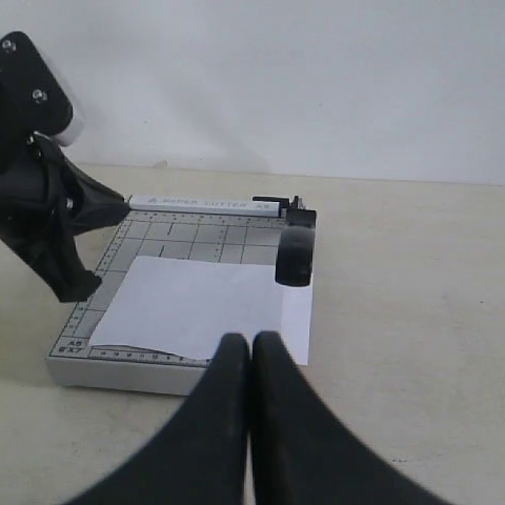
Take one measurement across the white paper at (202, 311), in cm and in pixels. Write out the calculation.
Real size ≈ 17.2 cm
Edges: (109, 305), (311, 320)
Size in the image = √((311 - 109)² + (320 - 305)²) = 203 px
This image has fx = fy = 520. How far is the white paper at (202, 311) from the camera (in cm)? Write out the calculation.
Depth = focal length × real size / size in the image = 520 × 17.2 / 203 = 44.1 cm
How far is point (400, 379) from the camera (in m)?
0.43
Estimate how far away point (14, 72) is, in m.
0.30
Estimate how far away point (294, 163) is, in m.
0.69
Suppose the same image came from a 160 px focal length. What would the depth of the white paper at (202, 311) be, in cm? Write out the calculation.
Depth = focal length × real size / size in the image = 160 × 17.2 / 203 = 13.6 cm
